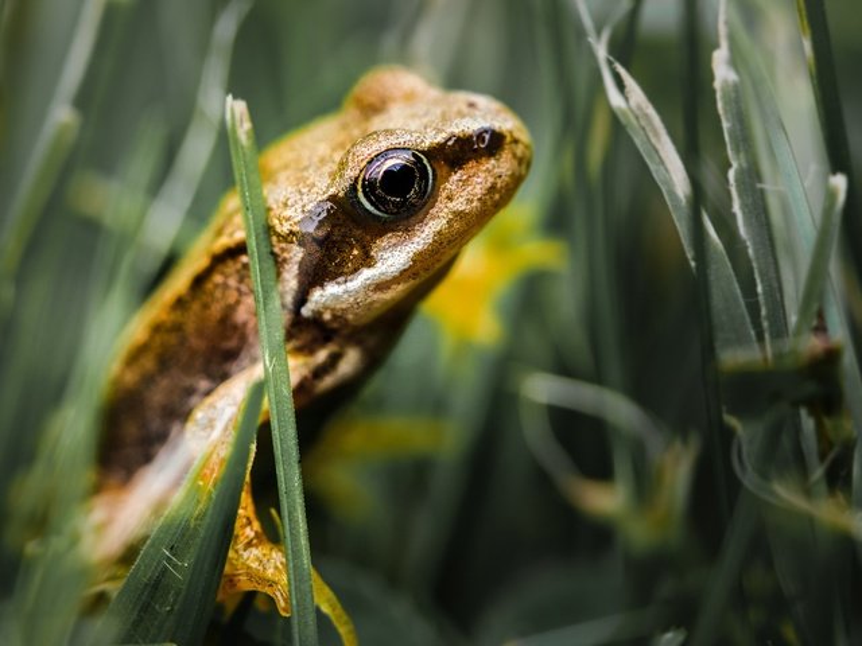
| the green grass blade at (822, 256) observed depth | 115 mm |
